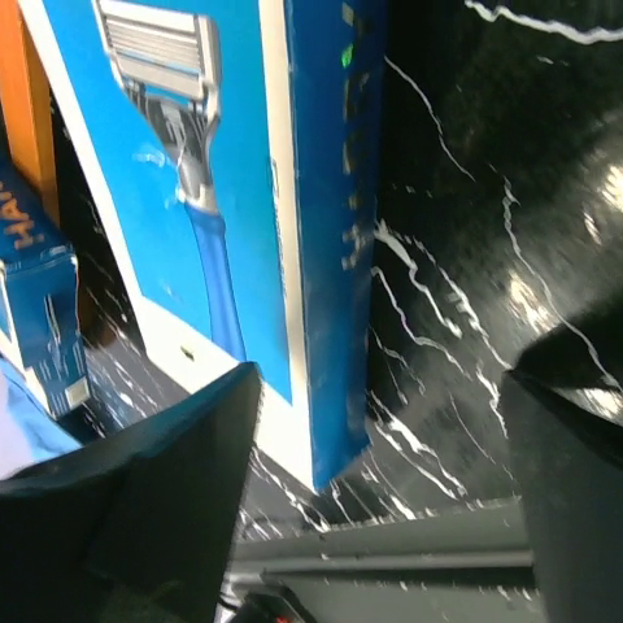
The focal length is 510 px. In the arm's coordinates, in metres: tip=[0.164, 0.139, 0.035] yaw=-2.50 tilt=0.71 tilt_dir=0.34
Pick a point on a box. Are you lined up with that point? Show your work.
Box: pixel (17, 258)
Where the gripper would land if lowered vertically: (429, 335)
Offset right in the image ~ -0.180 m
Offset up in the image ~ -0.010 m, after correcting for the viewing angle (in raw pixels, the point is above the landing spot)
Image right, in the arm's axes = (cos(yaw), sin(yaw)) = (cos(-2.50), sin(-2.50)) = (-0.801, -0.598)
Image up, in the arm's axes = (-sin(yaw), cos(yaw)) = (0.598, -0.801)
Move = offset right * image right + offset up * image up = -0.180 * (-0.801, -0.598) + (-0.010) * (0.598, -0.801) = (0.138, 0.116) m
New position = tip + move = (0.164, 0.139) + (0.138, 0.116) = (0.302, 0.255) m
Distance to move = sqrt(0.138**2 + 0.116**2) = 0.180 m
Lined up (within 0.02 m)? 0.180 >= 0.02, so no
